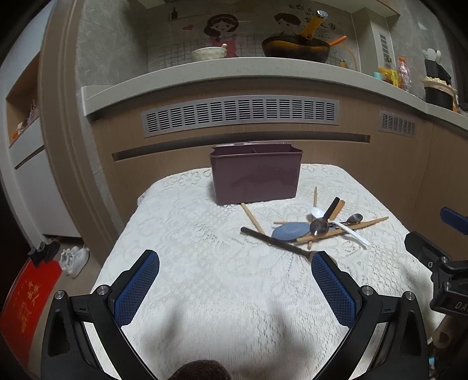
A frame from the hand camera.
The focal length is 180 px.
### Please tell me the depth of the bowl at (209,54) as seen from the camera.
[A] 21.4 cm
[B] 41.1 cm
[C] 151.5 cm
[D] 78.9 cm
B

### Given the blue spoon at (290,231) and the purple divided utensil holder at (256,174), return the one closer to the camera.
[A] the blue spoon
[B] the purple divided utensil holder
A

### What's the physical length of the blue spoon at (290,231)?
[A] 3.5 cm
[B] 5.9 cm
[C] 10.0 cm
B

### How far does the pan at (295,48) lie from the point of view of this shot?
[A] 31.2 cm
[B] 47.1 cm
B

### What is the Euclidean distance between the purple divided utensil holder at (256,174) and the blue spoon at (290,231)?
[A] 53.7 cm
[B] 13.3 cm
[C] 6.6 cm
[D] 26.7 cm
B

